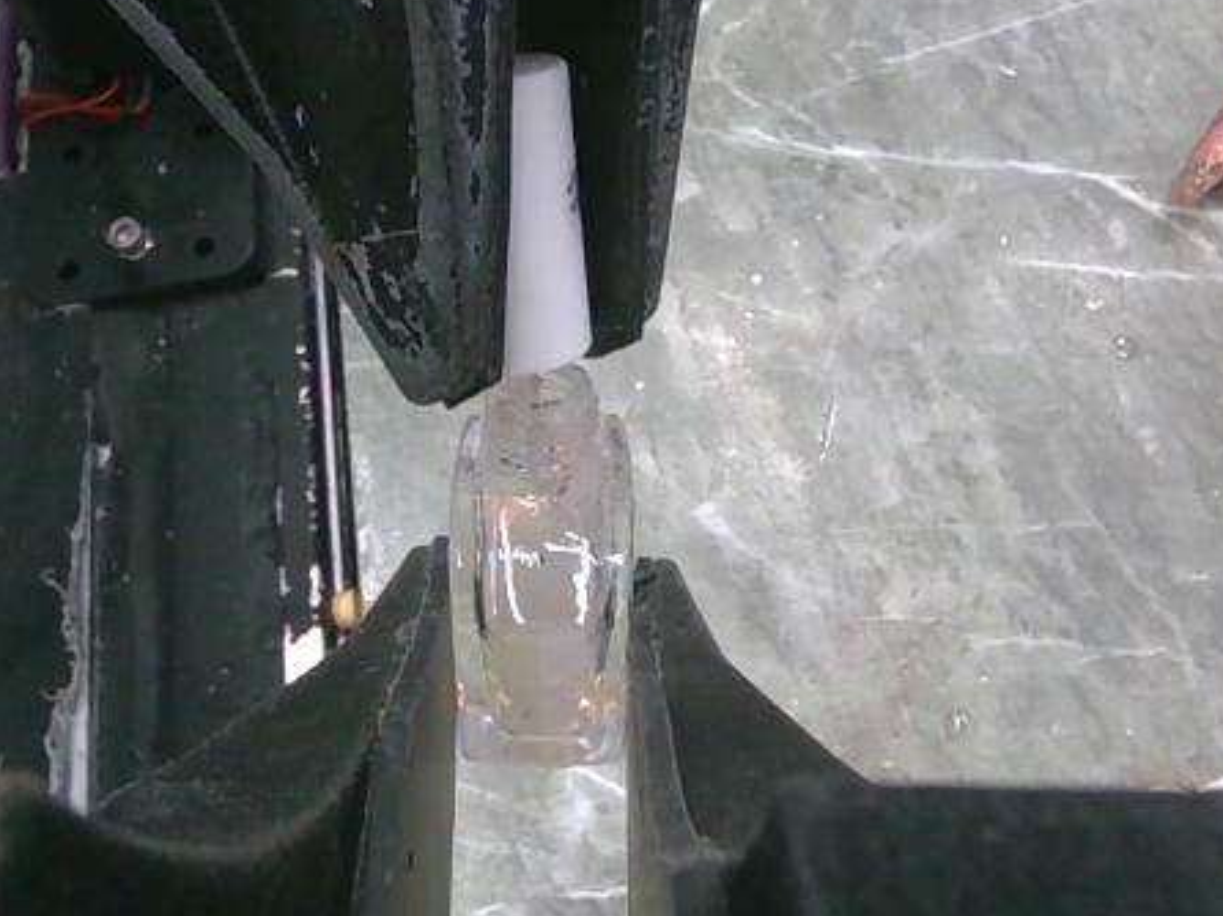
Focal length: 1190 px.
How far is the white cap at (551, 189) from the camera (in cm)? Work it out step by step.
Real size ≈ 3.1 cm
Opposite edges: (546, 370), (556, 57)
Size in pixels = √((556 - 546)² + (370 - 57)²) = 313 px
Depth = focal length × real size / size in pixels = 1190 × 3.1 / 313 = 11.8 cm
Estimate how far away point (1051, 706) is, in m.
0.283
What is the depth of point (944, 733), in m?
0.284
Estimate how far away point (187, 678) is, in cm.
30.5
